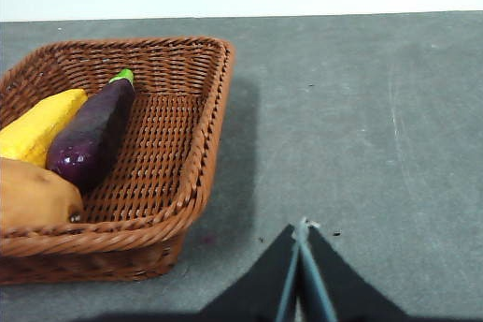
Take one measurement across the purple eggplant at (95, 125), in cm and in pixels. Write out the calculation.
Real size ≈ 4.2 cm
Edge pixels: (79, 111), (120, 146)
Apparent size = sqrt((120 - 79)^2 + (146 - 111)^2) = 54 px
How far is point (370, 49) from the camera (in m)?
0.588
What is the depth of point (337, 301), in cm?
8.3
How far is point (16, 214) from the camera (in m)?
0.226
